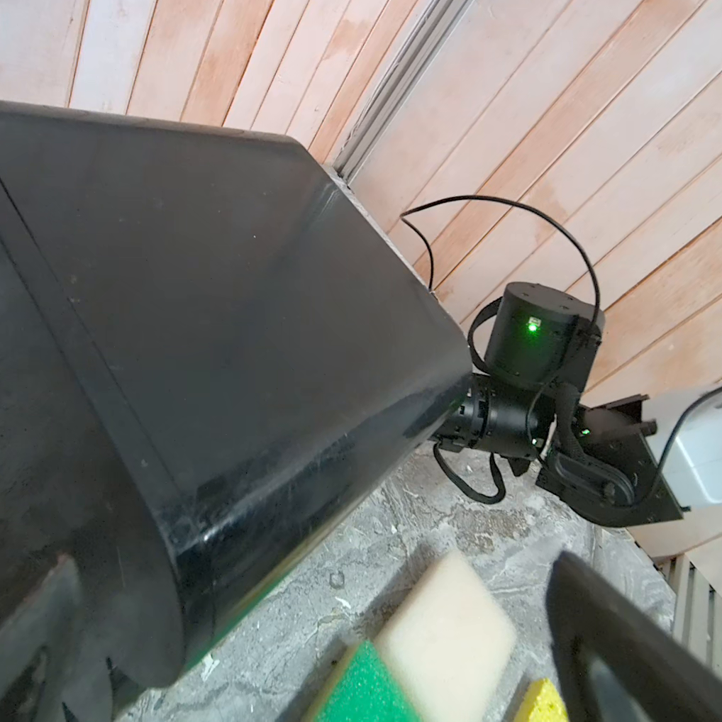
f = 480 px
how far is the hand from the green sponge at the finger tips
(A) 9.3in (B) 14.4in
A
